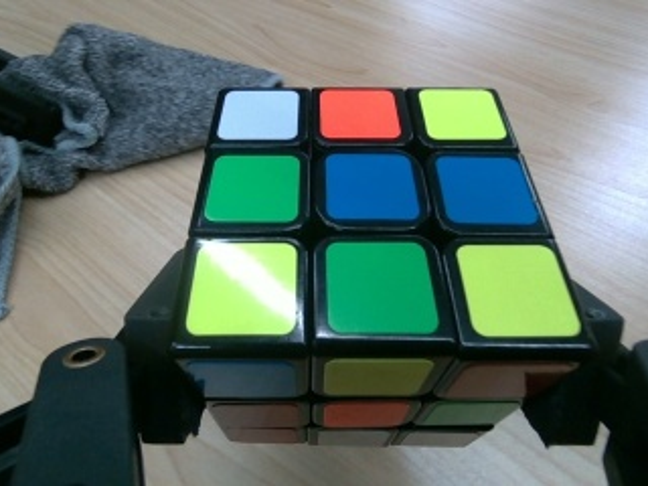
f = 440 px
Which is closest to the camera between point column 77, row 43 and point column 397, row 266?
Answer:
point column 397, row 266
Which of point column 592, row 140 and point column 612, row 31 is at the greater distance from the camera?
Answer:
point column 612, row 31
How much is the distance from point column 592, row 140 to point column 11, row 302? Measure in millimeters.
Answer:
296 millimeters
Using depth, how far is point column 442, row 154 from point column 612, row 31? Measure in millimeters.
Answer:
334 millimeters
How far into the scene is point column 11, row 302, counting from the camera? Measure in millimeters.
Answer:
177 millimeters
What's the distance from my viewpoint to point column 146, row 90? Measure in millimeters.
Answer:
233 millimeters
